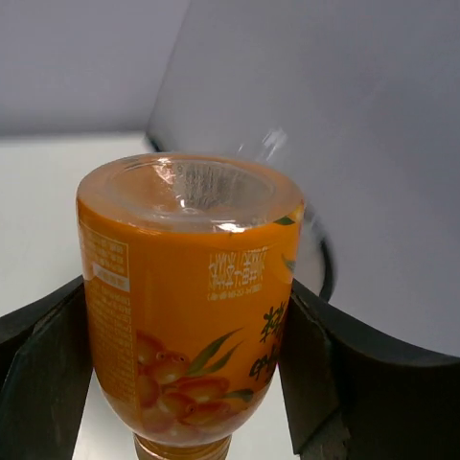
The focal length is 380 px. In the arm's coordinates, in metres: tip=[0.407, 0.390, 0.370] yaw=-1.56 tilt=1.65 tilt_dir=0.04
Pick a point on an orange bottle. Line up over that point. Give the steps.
Orange bottle: pixel (185, 298)
Going straight down, the gripper lands: below the image
Offset right in the image ≈ -0.017 m
Offset up in the image ≈ -0.044 m (measured in the arm's xy plane; from this camera angle, the point appears above the landing spot)
Image right, in the arm's axes = (cos(yaw), sin(yaw)) = (cos(-1.56), sin(-1.56)) = (0.011, -1.000)
Image up, in the arm's axes = (-sin(yaw), cos(yaw)) = (1.000, 0.011)
Move = offset right * image right + offset up * image up = -0.017 * (0.011, -1.000) + (-0.044) * (1.000, 0.011) = (-0.044, 0.017) m
Target = tip + move = (0.407, 0.390) + (-0.044, 0.017) = (0.363, 0.407) m
Distance to move = sqrt((-0.044)^2 + 0.017^2) = 0.047 m
Lined up before moving (within 0.02 m)? 0.047 >= 0.02, so no
